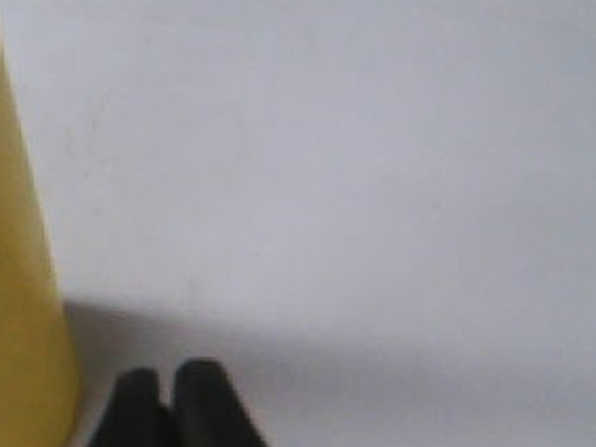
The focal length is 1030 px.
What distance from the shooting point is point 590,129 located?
311 millimetres

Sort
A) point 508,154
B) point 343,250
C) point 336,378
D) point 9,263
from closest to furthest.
point 9,263, point 336,378, point 343,250, point 508,154

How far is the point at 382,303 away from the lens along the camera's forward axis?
273mm

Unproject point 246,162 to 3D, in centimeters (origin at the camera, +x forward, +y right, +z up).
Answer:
(29.6, -1.5, 1.7)

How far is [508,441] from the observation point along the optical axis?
0.835 ft

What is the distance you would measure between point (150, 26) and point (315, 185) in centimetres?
8.0

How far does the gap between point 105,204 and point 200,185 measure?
0.089ft

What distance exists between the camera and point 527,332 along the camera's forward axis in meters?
0.271

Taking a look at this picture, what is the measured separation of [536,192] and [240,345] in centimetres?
9.5

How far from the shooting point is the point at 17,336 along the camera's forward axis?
19.5 cm

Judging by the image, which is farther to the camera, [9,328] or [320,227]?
[320,227]

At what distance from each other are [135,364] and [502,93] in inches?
5.45

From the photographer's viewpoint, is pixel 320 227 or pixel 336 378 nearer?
pixel 336 378

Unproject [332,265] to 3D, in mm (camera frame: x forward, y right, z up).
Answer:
(279, 9, -11)

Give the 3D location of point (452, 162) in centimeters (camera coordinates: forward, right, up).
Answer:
(30.1, 4.3, 1.7)

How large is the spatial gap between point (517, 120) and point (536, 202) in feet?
0.096

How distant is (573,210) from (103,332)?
132 mm

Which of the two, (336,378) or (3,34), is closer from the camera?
(336,378)

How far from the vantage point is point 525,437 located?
0.255 m

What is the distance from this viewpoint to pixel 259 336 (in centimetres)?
26.5

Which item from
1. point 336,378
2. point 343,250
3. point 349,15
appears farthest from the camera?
point 349,15

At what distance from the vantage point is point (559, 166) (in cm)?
30.3

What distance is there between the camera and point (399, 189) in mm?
294
